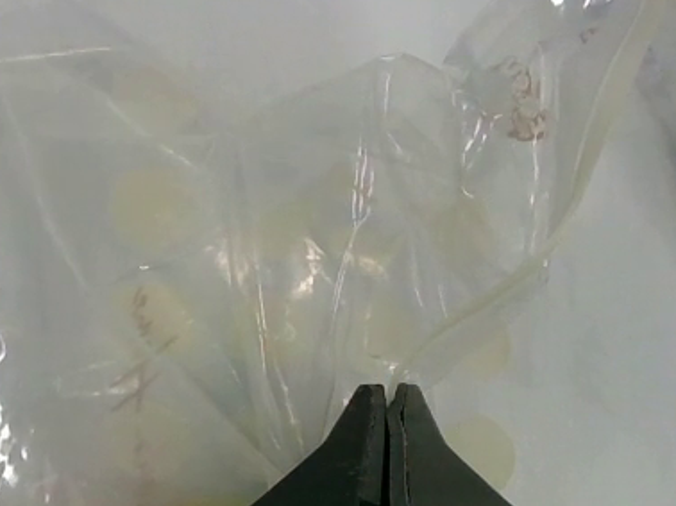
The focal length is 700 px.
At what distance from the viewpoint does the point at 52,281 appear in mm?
236

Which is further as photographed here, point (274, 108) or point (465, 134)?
point (465, 134)

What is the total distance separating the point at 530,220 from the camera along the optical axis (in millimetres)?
352

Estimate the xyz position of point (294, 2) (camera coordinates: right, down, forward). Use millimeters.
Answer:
(-18, -103, 301)

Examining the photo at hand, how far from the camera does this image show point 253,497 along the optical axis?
0.252 m

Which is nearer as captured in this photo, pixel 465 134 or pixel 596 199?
pixel 465 134

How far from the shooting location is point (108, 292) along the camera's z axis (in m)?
0.243

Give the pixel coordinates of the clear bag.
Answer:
(249, 278)

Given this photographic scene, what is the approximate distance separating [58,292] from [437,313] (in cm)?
15.8

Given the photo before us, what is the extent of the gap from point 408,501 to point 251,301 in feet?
0.619

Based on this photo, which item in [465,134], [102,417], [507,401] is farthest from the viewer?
[465,134]

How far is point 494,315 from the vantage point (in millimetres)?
324

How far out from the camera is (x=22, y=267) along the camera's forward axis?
0.763 ft

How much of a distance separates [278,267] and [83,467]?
3.95 inches

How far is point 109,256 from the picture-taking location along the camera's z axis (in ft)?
0.807

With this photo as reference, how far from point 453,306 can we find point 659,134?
18.8cm

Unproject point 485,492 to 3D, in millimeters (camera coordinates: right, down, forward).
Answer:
(19, 30, 86)

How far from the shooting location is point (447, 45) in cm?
34.0
